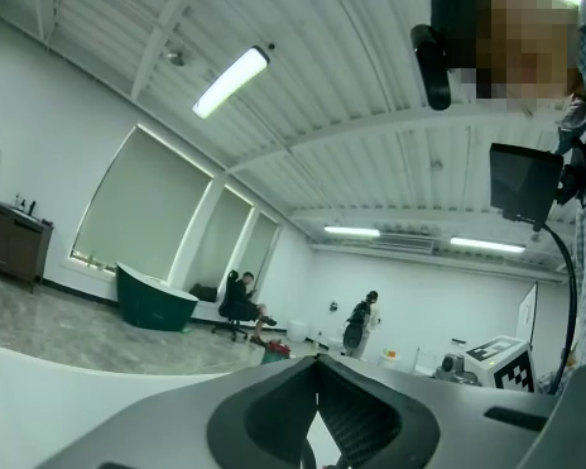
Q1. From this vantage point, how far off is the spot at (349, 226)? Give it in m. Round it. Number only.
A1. 4.18

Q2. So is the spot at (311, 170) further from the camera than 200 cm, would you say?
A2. Yes

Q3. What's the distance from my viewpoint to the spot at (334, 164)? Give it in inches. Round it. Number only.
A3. 111

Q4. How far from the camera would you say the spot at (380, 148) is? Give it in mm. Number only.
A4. 2216

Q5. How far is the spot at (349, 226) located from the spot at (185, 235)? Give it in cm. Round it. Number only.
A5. 338

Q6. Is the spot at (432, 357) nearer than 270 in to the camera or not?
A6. Yes

